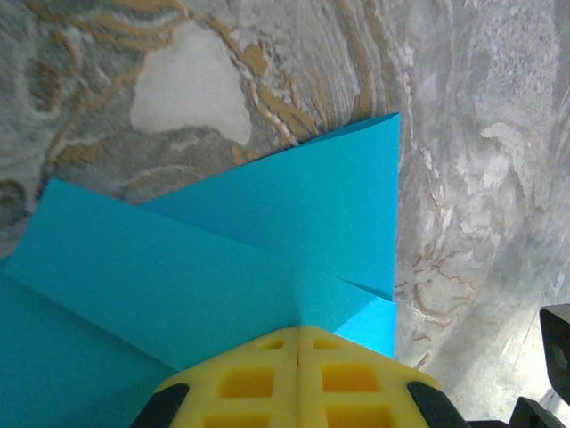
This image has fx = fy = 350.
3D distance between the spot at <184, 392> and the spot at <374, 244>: 2.4 inches
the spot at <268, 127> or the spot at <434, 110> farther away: The spot at <434, 110>
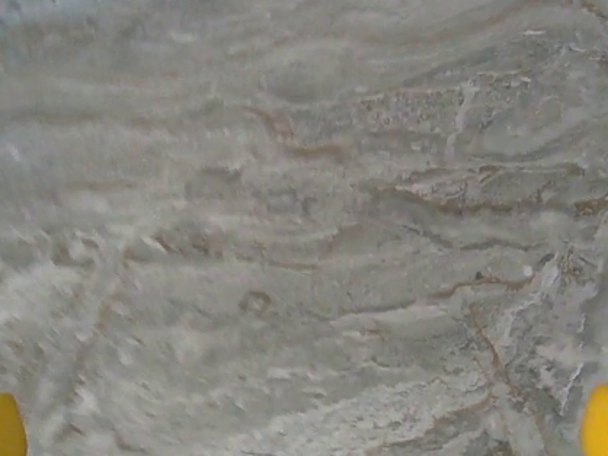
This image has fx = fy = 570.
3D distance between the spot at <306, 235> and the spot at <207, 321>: 2.5 inches
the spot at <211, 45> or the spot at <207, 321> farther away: The spot at <211, 45>
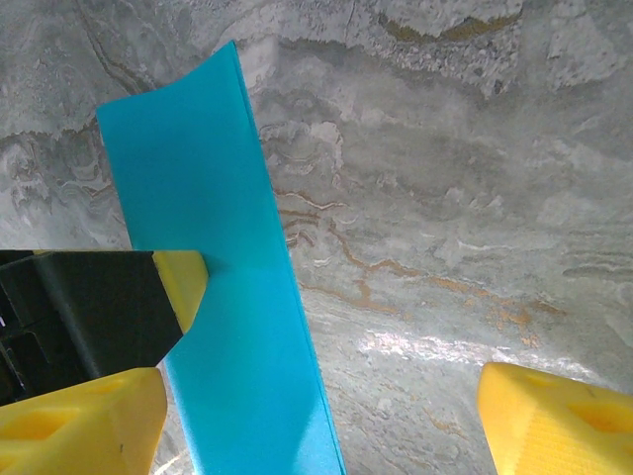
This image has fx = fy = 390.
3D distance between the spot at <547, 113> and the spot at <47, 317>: 6.2 inches
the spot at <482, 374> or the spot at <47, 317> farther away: The spot at <47, 317>
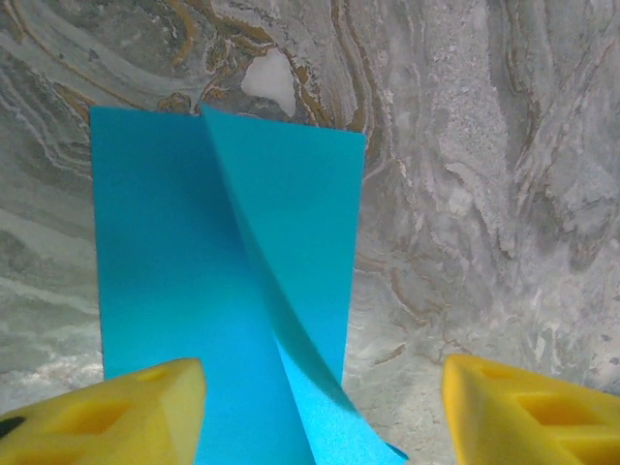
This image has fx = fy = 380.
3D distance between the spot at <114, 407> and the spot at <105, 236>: 1.9 inches
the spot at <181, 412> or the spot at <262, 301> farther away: The spot at <262, 301>
